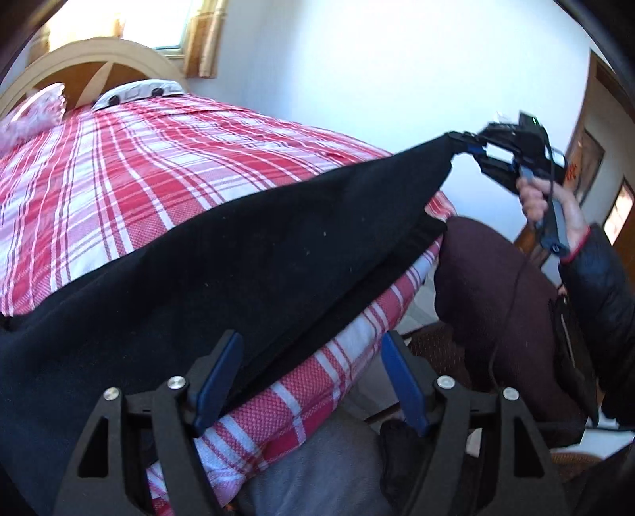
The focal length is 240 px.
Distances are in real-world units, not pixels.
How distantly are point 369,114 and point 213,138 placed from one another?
4.147 feet

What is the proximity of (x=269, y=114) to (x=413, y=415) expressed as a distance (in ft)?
7.38

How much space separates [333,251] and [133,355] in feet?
0.60

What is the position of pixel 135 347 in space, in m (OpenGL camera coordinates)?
(-0.109, -0.048, -0.117)

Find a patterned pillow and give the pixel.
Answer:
(139, 93)

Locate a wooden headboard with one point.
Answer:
[79,60]

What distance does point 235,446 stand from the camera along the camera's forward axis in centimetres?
11.2

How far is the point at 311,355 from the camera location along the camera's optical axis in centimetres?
17.1

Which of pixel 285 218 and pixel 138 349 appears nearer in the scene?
pixel 138 349

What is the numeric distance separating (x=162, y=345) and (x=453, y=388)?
15.3 centimetres

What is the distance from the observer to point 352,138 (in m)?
0.69

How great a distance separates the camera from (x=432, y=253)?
1.109 feet

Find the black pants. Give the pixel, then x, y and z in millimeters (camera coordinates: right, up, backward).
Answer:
(238, 262), at (-54, 6, -179)

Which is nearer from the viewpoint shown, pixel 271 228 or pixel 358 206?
pixel 271 228

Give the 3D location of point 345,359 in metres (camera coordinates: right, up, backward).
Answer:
(0.028, -0.071, -0.184)

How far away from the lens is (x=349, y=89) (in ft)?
4.28

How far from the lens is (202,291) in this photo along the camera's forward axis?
158 mm

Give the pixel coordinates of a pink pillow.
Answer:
[36,111]

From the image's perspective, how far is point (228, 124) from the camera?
0.59 metres

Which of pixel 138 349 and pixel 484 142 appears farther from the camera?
pixel 484 142

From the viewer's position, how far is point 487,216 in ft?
3.46
